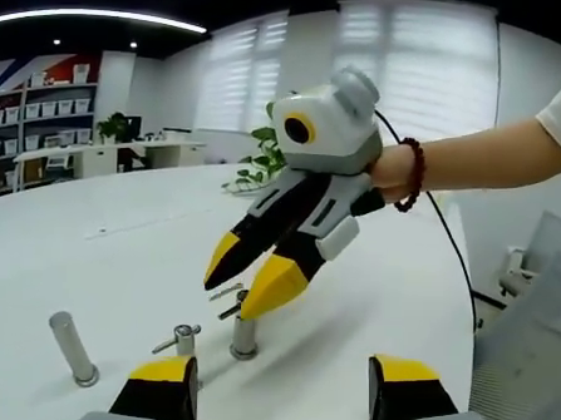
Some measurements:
Let me know the depth of the spot at (264,33).
=> ~3.07m.
Find the depth of the spot at (267,31).
=> ~3.03m.
How far into the scene is the spot at (429,316), counting from the camera?
=> ~0.30m.
what is distance of the spot at (151,139) to the camera
=> ~3.47m.
Is the spot at (448,57) less than 1m away from where the picture was taken?
=> No.
Where along the depth axis is the spot at (319,357), counting from the camera?
=> ~0.22m.
What distance is the spot at (167,105) from the camera at?
=> ~4.69m.
